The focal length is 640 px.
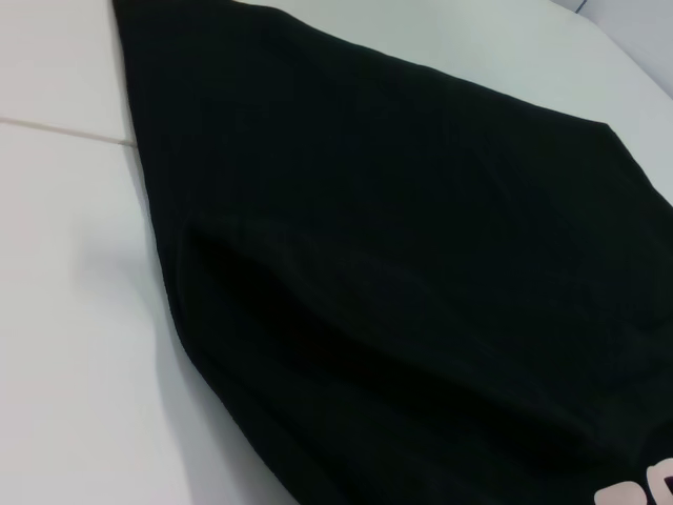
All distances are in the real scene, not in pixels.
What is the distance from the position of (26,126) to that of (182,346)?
5.10 inches

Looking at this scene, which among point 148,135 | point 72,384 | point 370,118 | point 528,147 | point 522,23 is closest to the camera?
point 72,384

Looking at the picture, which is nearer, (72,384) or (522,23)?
(72,384)

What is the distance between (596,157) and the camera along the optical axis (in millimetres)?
601

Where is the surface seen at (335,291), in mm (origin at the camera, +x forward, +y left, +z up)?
(281, -3, -16)

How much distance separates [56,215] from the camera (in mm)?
263

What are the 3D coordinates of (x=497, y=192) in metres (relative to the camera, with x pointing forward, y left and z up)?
(0.458, -0.120, 0.046)

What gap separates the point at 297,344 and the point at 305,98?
215 millimetres

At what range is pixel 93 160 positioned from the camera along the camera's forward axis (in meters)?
0.29

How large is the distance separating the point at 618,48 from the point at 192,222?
982mm

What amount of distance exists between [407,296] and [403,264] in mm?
36

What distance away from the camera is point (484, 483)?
0.856 ft

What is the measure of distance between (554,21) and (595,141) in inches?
16.42

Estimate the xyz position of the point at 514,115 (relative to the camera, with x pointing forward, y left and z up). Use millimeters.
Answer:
(580, -167, 127)

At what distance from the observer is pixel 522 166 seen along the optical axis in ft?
1.66

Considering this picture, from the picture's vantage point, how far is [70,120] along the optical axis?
307mm

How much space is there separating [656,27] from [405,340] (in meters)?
0.97

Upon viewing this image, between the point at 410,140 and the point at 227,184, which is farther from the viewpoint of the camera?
the point at 410,140

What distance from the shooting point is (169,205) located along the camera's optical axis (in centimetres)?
29.3

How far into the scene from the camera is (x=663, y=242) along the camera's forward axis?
0.53 meters

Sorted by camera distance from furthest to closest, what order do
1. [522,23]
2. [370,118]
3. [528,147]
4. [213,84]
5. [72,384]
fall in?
1. [522,23]
2. [528,147]
3. [370,118]
4. [213,84]
5. [72,384]

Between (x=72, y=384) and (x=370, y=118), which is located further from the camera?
(x=370, y=118)

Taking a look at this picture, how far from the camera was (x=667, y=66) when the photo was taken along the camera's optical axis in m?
1.01
